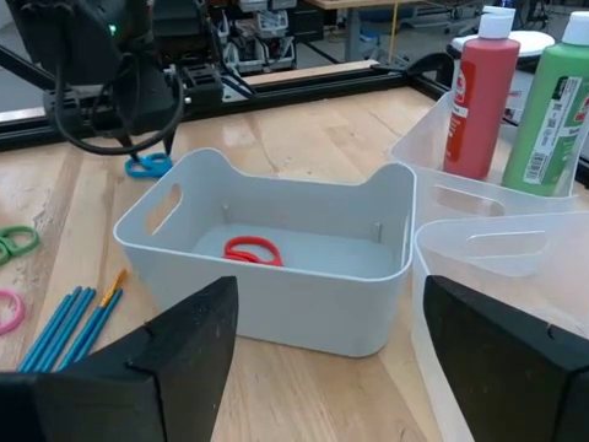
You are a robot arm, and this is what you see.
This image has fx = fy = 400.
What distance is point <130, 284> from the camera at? The depth is 13.1 in.
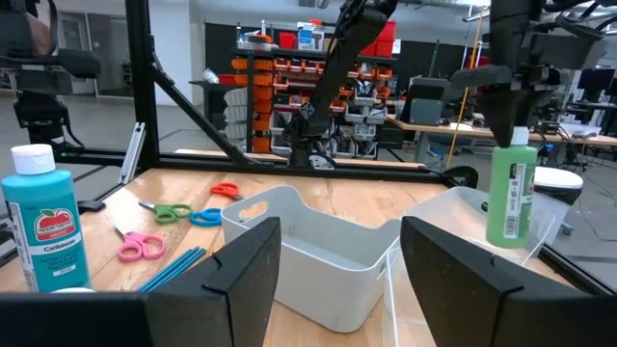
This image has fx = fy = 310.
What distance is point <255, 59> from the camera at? The depth is 95.4 in.
